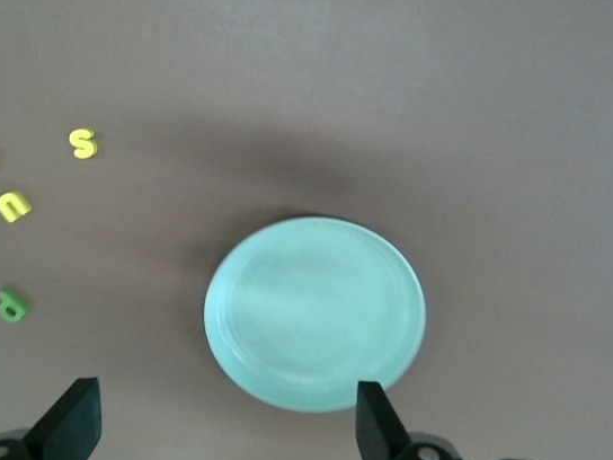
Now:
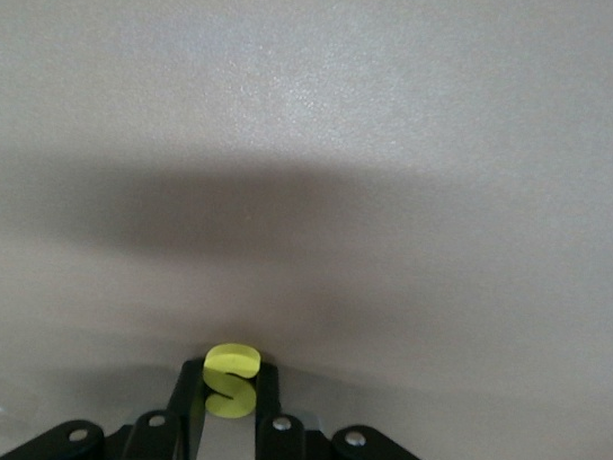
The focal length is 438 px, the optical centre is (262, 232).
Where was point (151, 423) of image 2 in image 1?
on the gripper
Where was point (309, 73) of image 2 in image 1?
[101, 12]
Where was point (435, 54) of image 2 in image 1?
[148, 5]
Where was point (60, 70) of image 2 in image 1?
[3, 6]
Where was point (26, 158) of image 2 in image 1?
out of view
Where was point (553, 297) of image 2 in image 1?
[205, 109]
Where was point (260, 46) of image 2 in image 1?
[81, 0]
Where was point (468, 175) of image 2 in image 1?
[166, 56]
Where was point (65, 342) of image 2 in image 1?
[13, 125]
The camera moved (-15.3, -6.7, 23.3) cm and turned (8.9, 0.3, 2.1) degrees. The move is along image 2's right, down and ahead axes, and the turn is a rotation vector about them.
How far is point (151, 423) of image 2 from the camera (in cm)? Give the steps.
Match in image 1: it moves with the camera, so can't triangulate
Depth by eye ~ 11.6 cm
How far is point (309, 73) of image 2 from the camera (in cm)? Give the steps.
Match in image 1: (101, 12)
Lens distortion: small
Corrected for the turn = (101, 12) rotated by (-8.9, -0.3, -2.1) degrees = (102, 97)
Disparity in x = 102 - 309 = -207 px
Pixels from centre = 102 - 262 = -160 px
Depth = (focal length * move right - pixels from centre * move ahead) / disparity = (438 * (-15.3) - (-160) * 23.3) / (-207) = (-6701.4 - (-3728)) / (-207) = -2973.4 / (-207) = 14.4 cm
